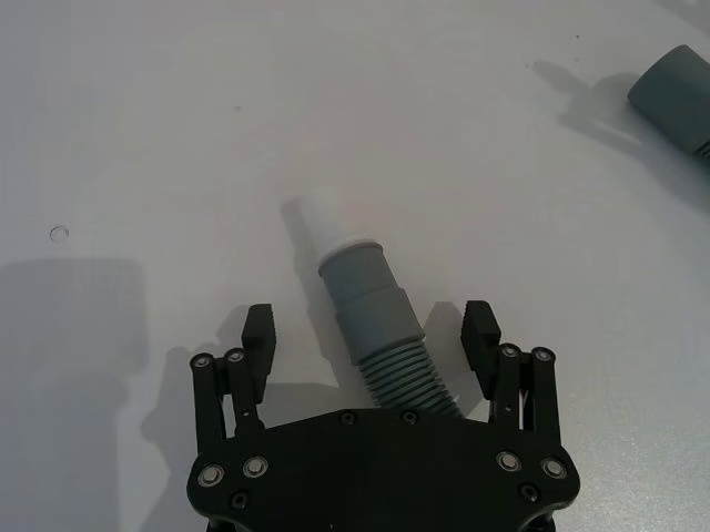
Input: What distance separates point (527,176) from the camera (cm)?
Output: 19.3 cm
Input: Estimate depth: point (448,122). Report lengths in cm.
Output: 19.9 cm
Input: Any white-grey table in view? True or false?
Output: true
